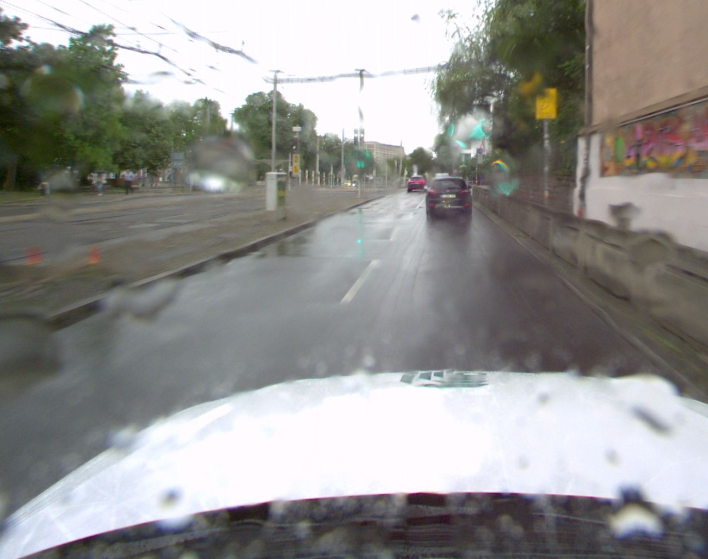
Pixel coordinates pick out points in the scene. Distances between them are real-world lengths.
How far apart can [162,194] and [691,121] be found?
50616mm

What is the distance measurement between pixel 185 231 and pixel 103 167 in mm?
34700

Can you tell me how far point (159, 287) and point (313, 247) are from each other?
4395 millimetres

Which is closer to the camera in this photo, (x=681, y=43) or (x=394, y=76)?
(x=681, y=43)

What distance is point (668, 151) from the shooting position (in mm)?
8366

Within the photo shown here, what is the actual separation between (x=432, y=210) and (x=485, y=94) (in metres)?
12.5

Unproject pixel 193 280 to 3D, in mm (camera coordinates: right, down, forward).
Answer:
(-2285, -52, 8432)

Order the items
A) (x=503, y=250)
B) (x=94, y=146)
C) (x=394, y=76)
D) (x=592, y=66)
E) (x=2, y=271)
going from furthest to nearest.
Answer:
(x=94, y=146) > (x=394, y=76) > (x=592, y=66) > (x=503, y=250) > (x=2, y=271)

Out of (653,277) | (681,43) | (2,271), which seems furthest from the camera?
(2,271)

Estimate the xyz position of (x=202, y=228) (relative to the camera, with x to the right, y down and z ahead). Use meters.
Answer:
(-4.10, -1.52, 15.65)

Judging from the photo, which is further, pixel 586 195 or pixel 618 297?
pixel 586 195

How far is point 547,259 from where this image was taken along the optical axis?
875 cm

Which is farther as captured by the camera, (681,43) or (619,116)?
(619,116)

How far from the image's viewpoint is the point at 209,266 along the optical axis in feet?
32.2

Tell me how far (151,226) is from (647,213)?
13077 millimetres

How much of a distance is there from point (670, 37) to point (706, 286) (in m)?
6.88

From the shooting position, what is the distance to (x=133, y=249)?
36.2 ft

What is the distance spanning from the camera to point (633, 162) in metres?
10.0

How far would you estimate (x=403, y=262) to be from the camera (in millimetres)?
9428

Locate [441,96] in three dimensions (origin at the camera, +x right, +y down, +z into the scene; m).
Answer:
(5.28, -10.79, 30.06)

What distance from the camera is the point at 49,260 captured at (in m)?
9.61

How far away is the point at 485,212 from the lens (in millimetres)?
20284

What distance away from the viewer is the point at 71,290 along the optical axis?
7.72m
